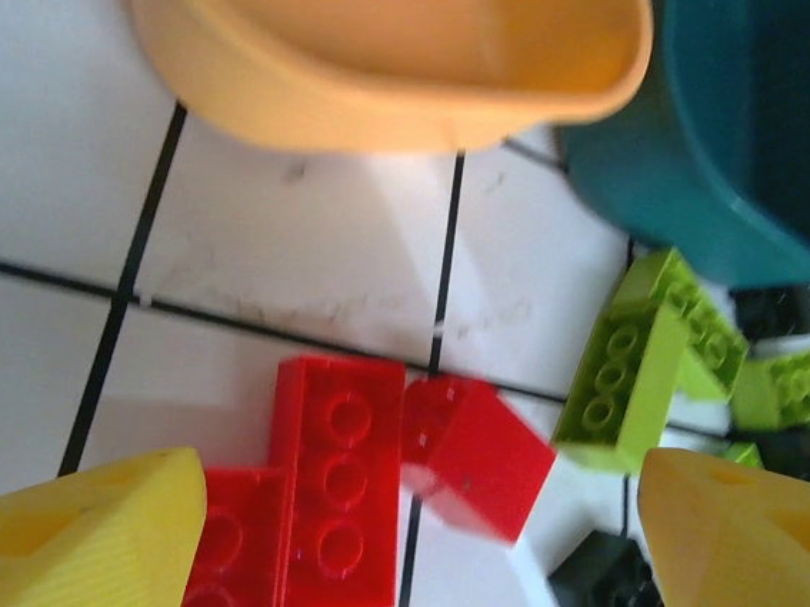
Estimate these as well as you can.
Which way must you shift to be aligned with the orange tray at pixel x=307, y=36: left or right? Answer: Left.
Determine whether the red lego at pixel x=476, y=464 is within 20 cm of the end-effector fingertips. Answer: Yes.
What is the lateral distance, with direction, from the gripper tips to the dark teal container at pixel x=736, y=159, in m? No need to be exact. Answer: 0.18 m to the right.
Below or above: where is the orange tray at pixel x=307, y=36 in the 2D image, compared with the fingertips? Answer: Above.
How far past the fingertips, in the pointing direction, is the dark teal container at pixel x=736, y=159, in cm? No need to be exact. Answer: Around 25 cm.
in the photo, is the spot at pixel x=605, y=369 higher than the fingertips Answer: Yes.
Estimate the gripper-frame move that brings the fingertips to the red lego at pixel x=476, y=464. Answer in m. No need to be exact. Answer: 0.02 m to the right, then 0.05 m down, then 0.05 m forward.
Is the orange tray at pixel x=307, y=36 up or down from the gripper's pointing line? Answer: Up.
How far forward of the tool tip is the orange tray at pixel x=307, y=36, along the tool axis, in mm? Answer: Around 139 mm.
